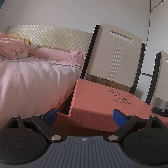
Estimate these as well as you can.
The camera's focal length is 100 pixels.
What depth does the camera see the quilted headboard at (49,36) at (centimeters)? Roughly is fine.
123cm.
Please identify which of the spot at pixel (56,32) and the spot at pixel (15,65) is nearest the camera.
The spot at pixel (15,65).
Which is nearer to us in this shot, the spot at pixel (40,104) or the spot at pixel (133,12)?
The spot at pixel (40,104).
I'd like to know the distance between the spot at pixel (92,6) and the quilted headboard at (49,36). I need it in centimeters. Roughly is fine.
86cm.
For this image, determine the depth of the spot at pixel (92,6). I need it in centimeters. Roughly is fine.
121cm.
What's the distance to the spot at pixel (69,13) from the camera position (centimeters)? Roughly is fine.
125cm.
